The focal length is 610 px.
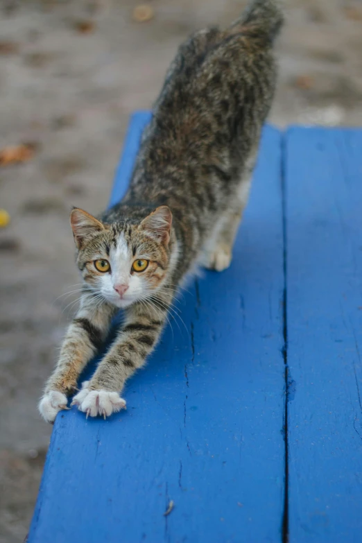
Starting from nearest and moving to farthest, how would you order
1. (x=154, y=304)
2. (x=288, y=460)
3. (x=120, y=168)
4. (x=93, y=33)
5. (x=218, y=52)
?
(x=288, y=460) → (x=154, y=304) → (x=218, y=52) → (x=120, y=168) → (x=93, y=33)

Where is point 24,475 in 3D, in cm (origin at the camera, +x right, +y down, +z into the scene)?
(-65, 84, 252)

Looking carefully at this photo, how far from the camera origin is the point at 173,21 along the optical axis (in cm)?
602

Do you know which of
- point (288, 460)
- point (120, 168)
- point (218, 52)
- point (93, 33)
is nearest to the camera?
point (288, 460)

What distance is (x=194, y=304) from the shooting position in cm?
221

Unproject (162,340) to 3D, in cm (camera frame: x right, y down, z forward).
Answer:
(-6, 23, 205)

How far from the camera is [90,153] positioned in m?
4.40

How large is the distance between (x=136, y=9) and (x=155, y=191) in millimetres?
4676

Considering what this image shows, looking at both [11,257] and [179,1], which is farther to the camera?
[179,1]

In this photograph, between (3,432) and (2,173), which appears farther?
(2,173)

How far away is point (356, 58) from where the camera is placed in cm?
546

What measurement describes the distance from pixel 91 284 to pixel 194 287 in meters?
0.47

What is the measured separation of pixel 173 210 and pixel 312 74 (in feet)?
11.3

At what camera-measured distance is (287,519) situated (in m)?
1.40

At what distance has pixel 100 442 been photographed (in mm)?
1584

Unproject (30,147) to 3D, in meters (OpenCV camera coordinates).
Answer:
(-1.10, -0.91, 4.46)

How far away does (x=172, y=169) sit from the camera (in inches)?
94.7

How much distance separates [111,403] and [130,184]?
44.7 inches

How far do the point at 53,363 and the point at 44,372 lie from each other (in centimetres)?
7

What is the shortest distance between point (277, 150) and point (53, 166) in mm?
1810

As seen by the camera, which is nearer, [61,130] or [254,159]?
[254,159]

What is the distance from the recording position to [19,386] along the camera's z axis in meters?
2.87

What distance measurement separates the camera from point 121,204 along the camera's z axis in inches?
90.2
